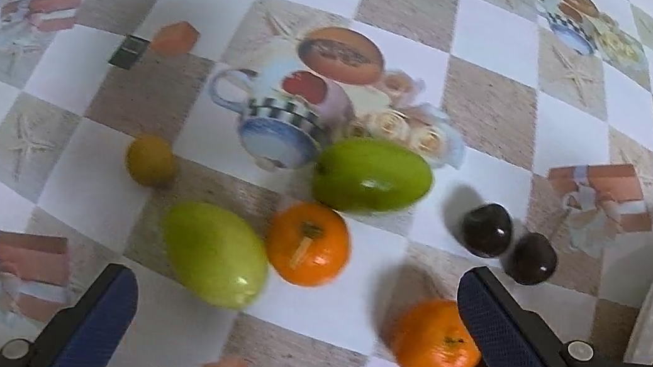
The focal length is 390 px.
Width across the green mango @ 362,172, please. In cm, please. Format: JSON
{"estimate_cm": 3.2}
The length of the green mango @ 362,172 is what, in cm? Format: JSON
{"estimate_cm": 5.5}
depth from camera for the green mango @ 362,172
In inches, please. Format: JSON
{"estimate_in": 6.4}
